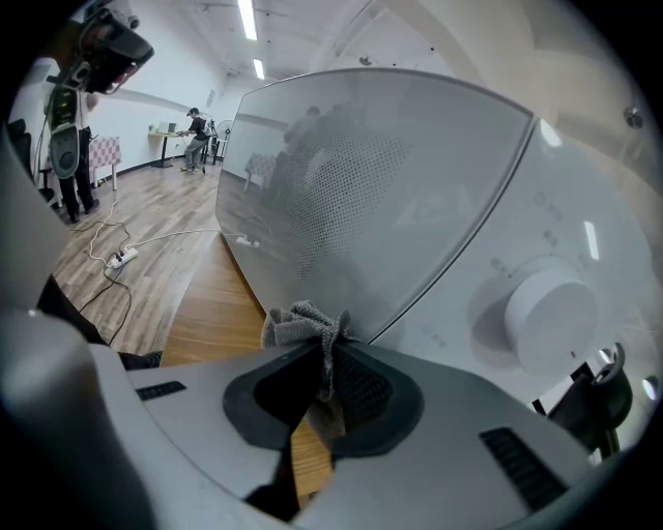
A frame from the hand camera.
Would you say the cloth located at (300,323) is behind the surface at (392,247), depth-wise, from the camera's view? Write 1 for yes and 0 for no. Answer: 1
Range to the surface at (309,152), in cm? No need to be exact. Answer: about 11 centimetres
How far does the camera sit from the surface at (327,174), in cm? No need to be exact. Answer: about 11 centimetres
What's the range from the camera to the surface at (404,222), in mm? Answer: about 69 millimetres
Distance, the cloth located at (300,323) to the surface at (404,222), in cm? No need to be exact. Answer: about 9 centimetres
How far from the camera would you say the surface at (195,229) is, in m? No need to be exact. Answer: about 1.29 metres
